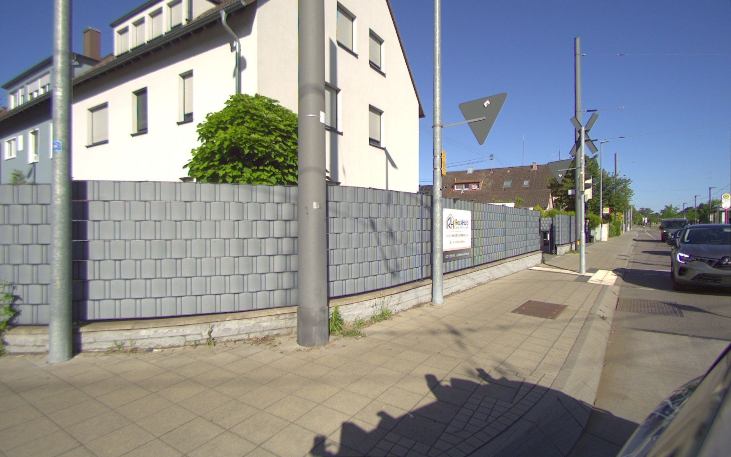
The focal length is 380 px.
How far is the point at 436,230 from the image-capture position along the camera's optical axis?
21.4 ft

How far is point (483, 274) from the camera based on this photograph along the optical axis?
8766 millimetres

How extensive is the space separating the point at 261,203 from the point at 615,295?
24.3 ft

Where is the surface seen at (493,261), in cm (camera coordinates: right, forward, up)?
(339, 967, -92)

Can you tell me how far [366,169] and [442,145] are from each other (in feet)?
23.5

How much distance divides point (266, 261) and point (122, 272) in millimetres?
1480

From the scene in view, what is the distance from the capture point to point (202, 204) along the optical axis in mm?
4189

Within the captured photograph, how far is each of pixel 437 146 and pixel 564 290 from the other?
4.11 metres

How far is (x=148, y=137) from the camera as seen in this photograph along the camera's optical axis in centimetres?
1204

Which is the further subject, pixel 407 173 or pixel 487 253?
pixel 407 173

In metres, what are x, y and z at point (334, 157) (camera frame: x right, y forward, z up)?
(-0.83, 11.90, 2.00)

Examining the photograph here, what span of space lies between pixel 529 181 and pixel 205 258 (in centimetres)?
6054

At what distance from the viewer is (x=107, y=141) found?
13.4m

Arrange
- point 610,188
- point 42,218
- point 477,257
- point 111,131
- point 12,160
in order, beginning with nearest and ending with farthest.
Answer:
point 42,218 < point 477,257 < point 111,131 < point 12,160 < point 610,188

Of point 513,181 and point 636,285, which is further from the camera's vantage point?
point 513,181

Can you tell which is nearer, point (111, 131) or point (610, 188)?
point (111, 131)

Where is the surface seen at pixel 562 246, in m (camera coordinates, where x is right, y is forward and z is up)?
(9.65, 18.07, -1.06)

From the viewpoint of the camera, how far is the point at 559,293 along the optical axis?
24.8 ft

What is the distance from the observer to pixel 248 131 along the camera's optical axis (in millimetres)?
5876

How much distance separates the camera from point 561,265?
1324 centimetres

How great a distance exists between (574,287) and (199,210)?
7.79m

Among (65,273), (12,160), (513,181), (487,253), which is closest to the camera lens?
(65,273)

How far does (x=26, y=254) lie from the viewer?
155 inches
